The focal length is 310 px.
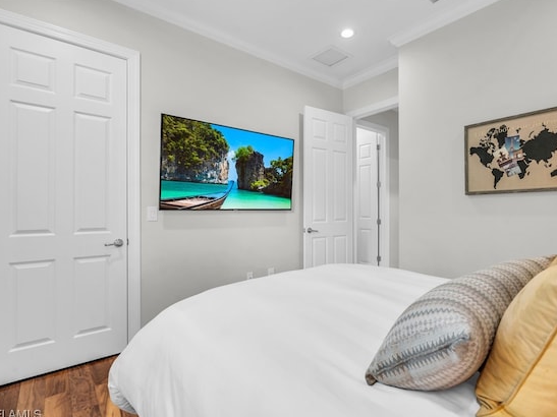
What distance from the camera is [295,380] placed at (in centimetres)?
80

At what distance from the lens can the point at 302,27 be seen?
118 inches

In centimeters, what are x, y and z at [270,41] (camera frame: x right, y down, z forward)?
(-8, -174, 325)

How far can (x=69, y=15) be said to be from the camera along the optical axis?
95.8 inches

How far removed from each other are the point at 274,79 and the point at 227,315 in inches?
118

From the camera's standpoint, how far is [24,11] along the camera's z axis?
2268mm

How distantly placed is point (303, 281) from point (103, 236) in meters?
1.73

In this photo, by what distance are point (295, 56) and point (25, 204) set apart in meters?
2.87

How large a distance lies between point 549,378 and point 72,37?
321 cm

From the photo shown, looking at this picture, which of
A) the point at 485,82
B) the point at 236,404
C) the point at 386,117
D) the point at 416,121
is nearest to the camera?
the point at 236,404

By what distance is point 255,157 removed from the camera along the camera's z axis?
3.34 meters

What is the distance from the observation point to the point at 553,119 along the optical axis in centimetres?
211

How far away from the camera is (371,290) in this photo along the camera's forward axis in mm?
1575

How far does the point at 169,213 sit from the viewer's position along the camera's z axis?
2.85 meters

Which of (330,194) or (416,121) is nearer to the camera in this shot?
(416,121)

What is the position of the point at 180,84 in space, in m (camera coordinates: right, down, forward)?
(-0.89, -1.14, 2.94)

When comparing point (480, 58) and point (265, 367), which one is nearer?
point (265, 367)

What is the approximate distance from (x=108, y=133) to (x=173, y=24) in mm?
1197

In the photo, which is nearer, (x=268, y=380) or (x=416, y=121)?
(x=268, y=380)

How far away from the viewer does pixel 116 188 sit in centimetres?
260

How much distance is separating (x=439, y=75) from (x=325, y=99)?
4.93ft

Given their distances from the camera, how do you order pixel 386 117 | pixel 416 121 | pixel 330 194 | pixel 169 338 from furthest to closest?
1. pixel 386 117
2. pixel 330 194
3. pixel 416 121
4. pixel 169 338

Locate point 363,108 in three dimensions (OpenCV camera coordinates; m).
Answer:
(1.08, -1.28, 3.91)
